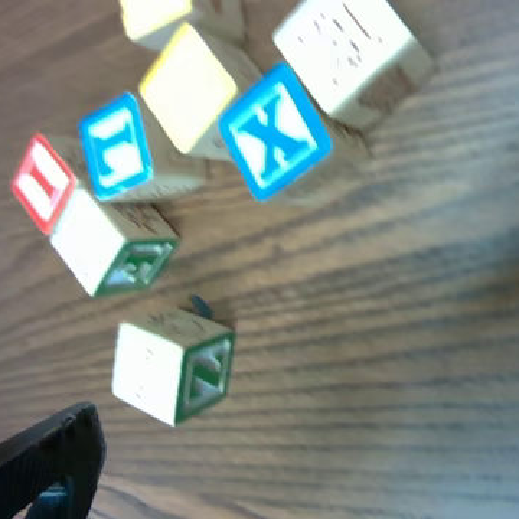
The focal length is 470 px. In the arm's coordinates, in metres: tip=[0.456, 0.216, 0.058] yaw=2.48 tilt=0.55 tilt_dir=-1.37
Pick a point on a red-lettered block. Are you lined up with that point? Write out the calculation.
Red-lettered block: pixel (46, 180)
Spot straight below the gripper: (411, 347)
Error right in the image ~ -0.140 m
Error up in the image ~ 0.057 m
Image right, in the arm's axes = (cos(yaw), sin(yaw)) = (cos(2.48), sin(2.48)) = (-0.789, 0.614)
Image up, in the arm's axes = (-sin(yaw), cos(yaw)) = (-0.614, -0.789)
Move = error right * image right + error up * image up = -0.140 * (-0.789, 0.614) + 0.057 * (-0.614, -0.789) = (0.075, -0.131) m
Goal = tip + move = (0.456, 0.216) + (0.075, -0.131) = (0.531, 0.085) m
Distance to move = sqrt(0.075**2 + (-0.131)**2) = 0.151 m
Lined up (within 0.02 m)? 0.151 >= 0.02, so no
